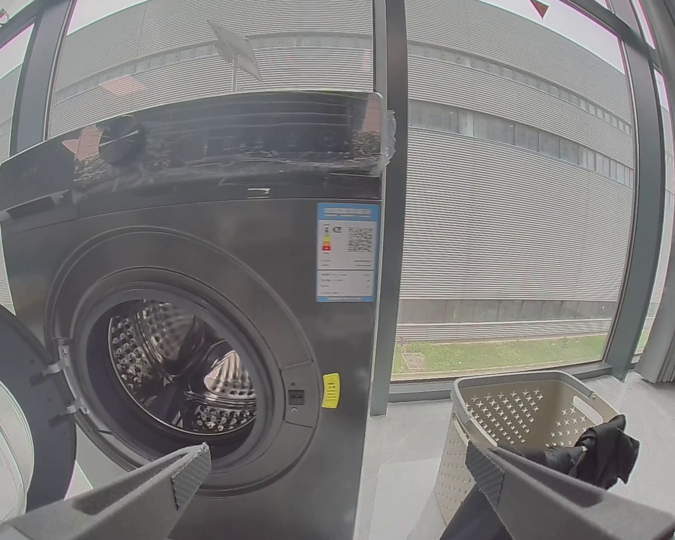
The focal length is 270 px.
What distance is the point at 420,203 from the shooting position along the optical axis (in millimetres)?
977

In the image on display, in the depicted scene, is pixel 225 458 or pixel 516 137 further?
pixel 516 137

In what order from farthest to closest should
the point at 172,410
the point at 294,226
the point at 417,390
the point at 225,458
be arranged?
1. the point at 417,390
2. the point at 172,410
3. the point at 225,458
4. the point at 294,226

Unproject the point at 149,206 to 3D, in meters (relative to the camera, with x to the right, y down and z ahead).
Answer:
(-0.214, -0.079, 0.276)

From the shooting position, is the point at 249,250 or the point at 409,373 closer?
the point at 249,250

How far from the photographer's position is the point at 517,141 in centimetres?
95.6

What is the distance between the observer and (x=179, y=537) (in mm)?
383

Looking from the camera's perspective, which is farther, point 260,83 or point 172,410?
point 260,83

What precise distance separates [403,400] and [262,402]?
0.867 m

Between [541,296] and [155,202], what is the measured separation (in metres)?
1.416

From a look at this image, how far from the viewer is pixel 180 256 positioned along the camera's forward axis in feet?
0.970

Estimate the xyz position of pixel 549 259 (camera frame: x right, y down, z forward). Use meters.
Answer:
(0.956, -0.076, 1.059)

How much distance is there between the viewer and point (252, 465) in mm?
356

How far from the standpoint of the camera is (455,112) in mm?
920

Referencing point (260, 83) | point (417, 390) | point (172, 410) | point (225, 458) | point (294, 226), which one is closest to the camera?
point (294, 226)

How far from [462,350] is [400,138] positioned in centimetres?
87.9

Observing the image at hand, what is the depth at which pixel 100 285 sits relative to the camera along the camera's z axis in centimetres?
29.5

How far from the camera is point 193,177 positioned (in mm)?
271

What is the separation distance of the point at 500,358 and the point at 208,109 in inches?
53.99

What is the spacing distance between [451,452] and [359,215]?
57.6 cm

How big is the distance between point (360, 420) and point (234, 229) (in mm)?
300

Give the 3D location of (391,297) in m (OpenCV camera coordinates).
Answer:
(0.172, 0.088, 0.865)

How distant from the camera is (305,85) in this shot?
85.1 centimetres
